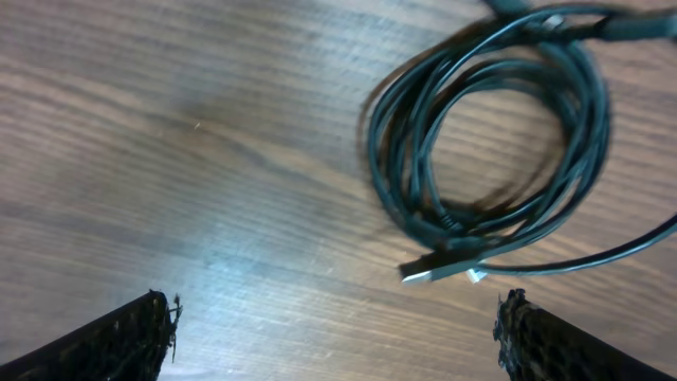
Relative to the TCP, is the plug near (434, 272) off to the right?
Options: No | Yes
Yes

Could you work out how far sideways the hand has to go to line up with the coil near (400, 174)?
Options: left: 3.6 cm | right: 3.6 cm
right: 3.6 cm

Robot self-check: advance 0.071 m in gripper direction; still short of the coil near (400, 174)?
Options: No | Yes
Yes

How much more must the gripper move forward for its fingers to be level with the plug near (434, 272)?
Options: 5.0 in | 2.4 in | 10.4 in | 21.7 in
2.4 in

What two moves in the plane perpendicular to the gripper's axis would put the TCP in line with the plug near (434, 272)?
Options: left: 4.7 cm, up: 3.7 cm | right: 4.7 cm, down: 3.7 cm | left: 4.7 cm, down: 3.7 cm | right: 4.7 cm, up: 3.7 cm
right: 4.7 cm, down: 3.7 cm

